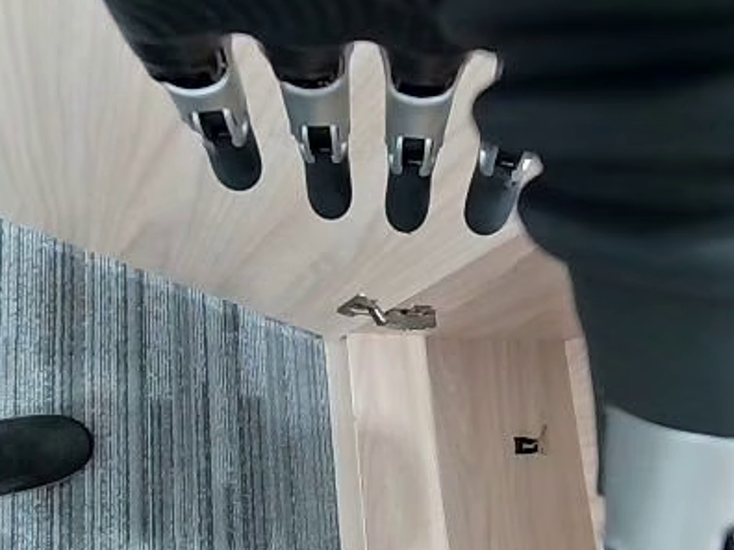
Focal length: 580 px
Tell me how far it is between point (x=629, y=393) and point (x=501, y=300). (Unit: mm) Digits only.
497
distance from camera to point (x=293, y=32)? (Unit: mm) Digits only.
85
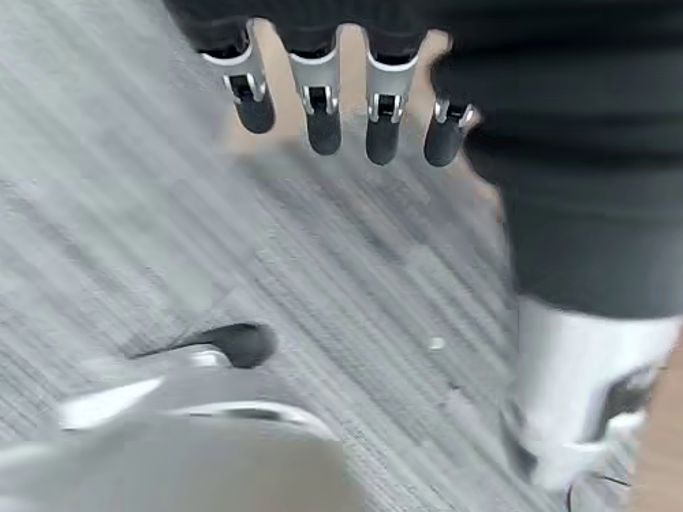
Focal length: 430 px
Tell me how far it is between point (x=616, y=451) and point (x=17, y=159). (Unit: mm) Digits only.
1166
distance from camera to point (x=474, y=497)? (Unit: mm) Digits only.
719
